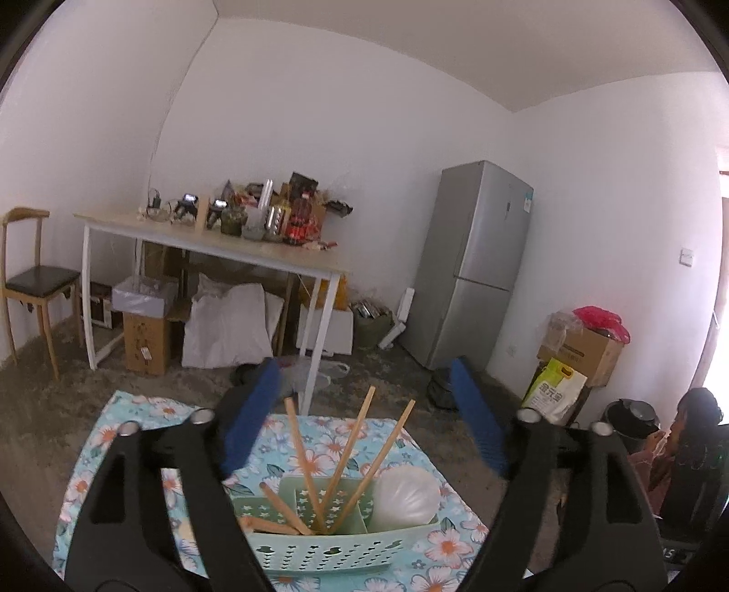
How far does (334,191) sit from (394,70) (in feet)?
4.47

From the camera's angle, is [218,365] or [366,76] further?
[366,76]

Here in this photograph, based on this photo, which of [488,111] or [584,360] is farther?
[488,111]

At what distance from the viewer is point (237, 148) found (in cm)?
184.1

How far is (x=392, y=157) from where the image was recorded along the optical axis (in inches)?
85.42

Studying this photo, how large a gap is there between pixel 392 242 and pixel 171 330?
69.71 inches

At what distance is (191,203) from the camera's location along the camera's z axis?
1.20 m

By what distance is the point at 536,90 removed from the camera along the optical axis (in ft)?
5.92

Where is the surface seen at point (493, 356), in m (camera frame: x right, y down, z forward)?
(1.098, 0.577, 2.211)

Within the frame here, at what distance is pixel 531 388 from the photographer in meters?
1.31

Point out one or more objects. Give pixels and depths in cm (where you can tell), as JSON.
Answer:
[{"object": "wooden chair", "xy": [32, 278]}, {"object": "silver two-door fridge", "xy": [474, 264], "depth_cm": 188.6}, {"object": "cluttered white-legged table", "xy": [214, 242], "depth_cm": 87.8}]

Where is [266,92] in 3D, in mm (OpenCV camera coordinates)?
(-827, -1637, 1787)

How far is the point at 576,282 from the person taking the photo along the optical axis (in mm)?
1548

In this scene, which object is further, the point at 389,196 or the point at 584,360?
the point at 389,196

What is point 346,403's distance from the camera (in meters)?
1.38

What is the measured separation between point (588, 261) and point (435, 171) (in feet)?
4.91

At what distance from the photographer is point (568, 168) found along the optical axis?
166.3cm

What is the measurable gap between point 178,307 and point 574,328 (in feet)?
6.88
